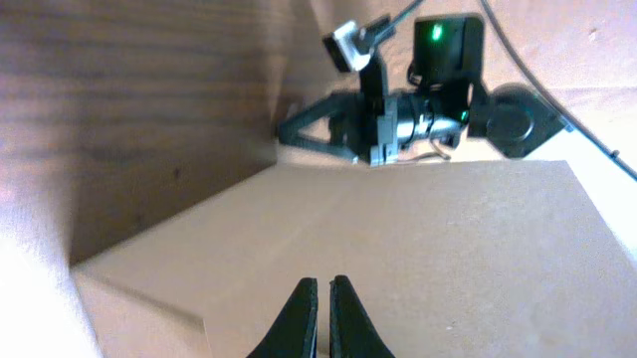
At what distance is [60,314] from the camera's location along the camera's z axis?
0.542ft

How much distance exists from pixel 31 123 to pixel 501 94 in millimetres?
348

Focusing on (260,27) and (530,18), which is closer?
(260,27)

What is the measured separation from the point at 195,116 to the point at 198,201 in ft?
0.204

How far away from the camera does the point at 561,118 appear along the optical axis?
29.2cm

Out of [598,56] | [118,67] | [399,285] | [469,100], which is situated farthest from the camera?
[598,56]

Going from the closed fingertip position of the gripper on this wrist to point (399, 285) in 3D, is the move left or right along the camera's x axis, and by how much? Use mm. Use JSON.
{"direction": "right", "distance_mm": 33}

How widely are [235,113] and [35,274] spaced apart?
0.167 meters

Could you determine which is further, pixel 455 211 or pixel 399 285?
pixel 455 211

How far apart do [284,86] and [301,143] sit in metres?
0.064

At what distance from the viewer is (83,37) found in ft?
0.536

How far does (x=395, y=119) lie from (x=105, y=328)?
0.263 meters

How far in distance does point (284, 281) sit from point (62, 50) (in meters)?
0.155

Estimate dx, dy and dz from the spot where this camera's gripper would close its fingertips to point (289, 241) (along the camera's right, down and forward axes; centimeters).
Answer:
(-1.6, -0.1, 7.8)

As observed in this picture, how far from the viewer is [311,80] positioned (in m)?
0.375

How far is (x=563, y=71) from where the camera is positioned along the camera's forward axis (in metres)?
0.657

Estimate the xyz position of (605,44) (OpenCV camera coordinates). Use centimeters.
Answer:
(56.0, -26.6, 62.8)

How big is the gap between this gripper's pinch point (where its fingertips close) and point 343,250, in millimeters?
65

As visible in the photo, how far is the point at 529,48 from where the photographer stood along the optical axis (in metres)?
0.666

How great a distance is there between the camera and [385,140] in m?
0.299

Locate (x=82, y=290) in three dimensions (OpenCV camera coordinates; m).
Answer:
(-0.127, 0.059, 0.170)

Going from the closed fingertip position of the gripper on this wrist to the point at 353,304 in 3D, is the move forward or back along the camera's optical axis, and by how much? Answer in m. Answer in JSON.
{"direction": "back", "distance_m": 0.020}

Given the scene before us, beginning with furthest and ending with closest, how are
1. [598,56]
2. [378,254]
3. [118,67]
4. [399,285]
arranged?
[598,56]
[118,67]
[378,254]
[399,285]

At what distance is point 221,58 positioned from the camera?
0.249 meters

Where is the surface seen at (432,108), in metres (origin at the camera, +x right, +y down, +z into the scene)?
(0.113, -0.072, 0.327)

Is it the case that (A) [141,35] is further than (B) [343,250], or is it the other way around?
(A) [141,35]

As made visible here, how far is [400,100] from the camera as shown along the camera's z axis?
0.316 metres
